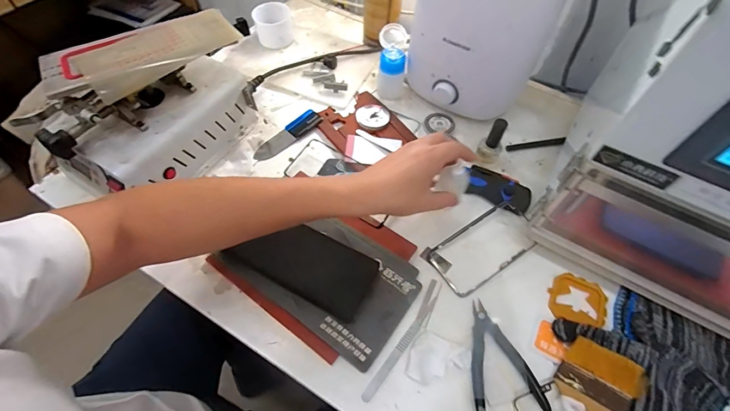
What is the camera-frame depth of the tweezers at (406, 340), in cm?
40.4
